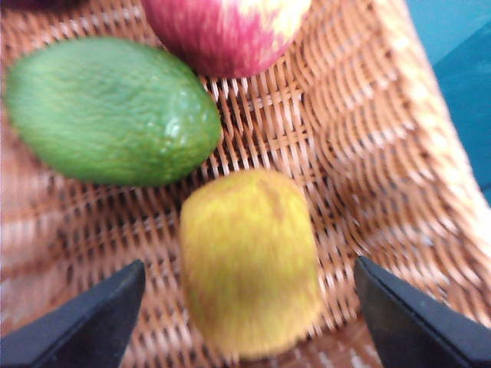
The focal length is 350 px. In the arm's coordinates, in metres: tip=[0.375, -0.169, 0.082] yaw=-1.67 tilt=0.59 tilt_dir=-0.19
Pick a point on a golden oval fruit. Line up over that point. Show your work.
Golden oval fruit: pixel (249, 264)
Where the gripper would land: (254, 268)
Gap right in the image ≈ -0.002 m
Gap up in the image ≈ 0.001 m
Image right, in the arm's axes = (cos(yaw), sin(yaw)) = (cos(-1.67), sin(-1.67)) = (-0.099, -0.995)
Image up, in the arm's axes = (-sin(yaw), cos(yaw)) = (0.995, -0.099)
Move = gap right × image right + gap up × image up = -0.002 × (-0.099, -0.995) + 0.001 × (0.995, -0.099) = (0.001, 0.002) m
Goal = tip + move = (0.375, -0.169) + (0.001, 0.002) = (0.376, -0.167) m
Length of the move = √(0.001² + 0.002²) = 0.002 m
Lined up to begin with (within 0.02 m)? 0.002 < 0.02, so yes
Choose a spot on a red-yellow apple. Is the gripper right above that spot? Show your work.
Red-yellow apple: pixel (223, 31)
Where the gripper would land: (254, 268)
Gap right in the image ≈ -0.011 m
Gap up in the image ≈ 0.084 m
Image right, in the arm's axes = (cos(yaw), sin(yaw)) = (cos(-1.67), sin(-1.67)) = (-0.099, -0.995)
Image up, in the arm's axes = (-sin(yaw), cos(yaw)) = (0.995, -0.099)
Move = gap right × image right + gap up × image up = -0.011 × (-0.099, -0.995) + 0.084 × (0.995, -0.099) = (0.085, 0.003) m
Goal = tip + move = (0.375, -0.169) + (0.085, 0.003) = (0.460, -0.166) m
Length of the move = √(0.085² + 0.003²) = 0.085 m
Lined up (within 0.02 m)? 0.085 ≥ 0.02, so no
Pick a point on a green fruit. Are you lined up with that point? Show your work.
Green fruit: pixel (111, 111)
Where the gripper would land: (254, 268)
Gap right in the image ≈ -0.051 m
Gap up in the image ≈ 0.054 m
Image right, in the arm's axes = (cos(yaw), sin(yaw)) = (cos(-1.67), sin(-1.67)) = (-0.099, -0.995)
Image up, in the arm's axes = (-sin(yaw), cos(yaw)) = (0.995, -0.099)
Move = gap right × image right + gap up × image up = -0.051 × (-0.099, -0.995) + 0.054 × (0.995, -0.099) = (0.059, 0.045) m
Goal = tip + move = (0.375, -0.169) + (0.059, 0.045) = (0.434, -0.124) m
Length of the move = √(0.059² + 0.045²) = 0.074 m
Lined up (within 0.02 m)? 0.074 ≥ 0.02, so no
